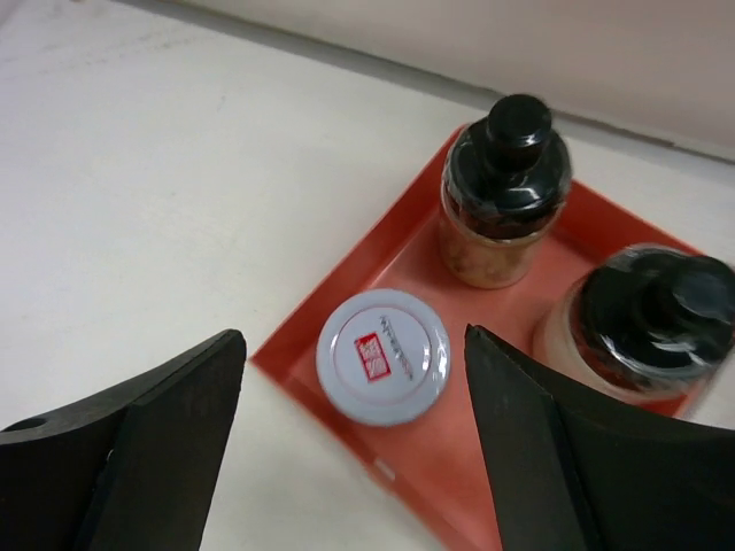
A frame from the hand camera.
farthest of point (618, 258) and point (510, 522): Point (618, 258).
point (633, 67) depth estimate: 289 mm.
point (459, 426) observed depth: 278 mm.
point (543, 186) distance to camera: 199 mm.
